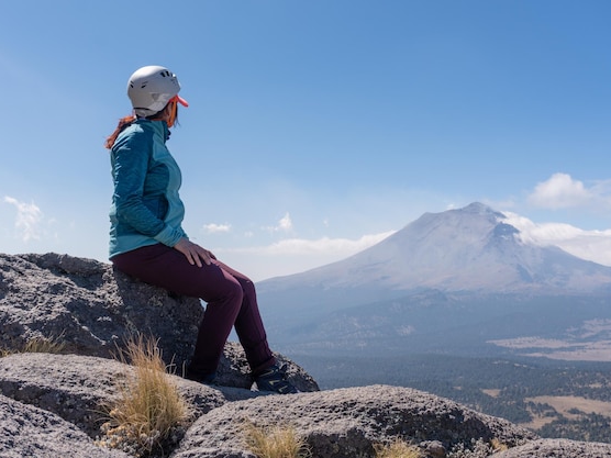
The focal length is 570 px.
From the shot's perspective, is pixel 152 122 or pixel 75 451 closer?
pixel 75 451

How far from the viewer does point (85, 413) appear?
4.42 metres

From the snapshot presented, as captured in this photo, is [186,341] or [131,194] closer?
[131,194]

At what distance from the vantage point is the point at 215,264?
637 cm

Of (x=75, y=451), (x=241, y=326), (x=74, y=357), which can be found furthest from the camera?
(x=241, y=326)

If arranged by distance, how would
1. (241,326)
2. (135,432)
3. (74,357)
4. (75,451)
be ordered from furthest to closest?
(241,326), (74,357), (135,432), (75,451)

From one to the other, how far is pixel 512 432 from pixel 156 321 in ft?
13.6

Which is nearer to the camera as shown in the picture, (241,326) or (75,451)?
(75,451)

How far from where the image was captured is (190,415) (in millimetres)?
4508

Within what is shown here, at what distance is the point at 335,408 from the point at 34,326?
355cm

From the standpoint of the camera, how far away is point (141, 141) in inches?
241

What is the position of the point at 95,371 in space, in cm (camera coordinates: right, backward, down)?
(-187, -501, 127)

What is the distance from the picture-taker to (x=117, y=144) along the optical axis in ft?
20.4

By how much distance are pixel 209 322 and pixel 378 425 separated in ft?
8.03

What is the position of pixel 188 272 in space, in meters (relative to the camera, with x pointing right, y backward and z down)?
(-1.29, -6.23, 0.48)

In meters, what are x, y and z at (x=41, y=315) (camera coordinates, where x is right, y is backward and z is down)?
(-2.94, -6.27, 0.96)

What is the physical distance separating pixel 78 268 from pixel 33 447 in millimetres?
4694

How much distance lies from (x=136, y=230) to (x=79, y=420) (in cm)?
237

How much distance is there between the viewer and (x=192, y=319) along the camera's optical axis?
7.21 m

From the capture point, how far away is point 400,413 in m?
4.60

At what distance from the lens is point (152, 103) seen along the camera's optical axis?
644 cm

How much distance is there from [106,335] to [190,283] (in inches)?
49.3

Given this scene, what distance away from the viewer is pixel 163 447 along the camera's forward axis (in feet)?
13.7
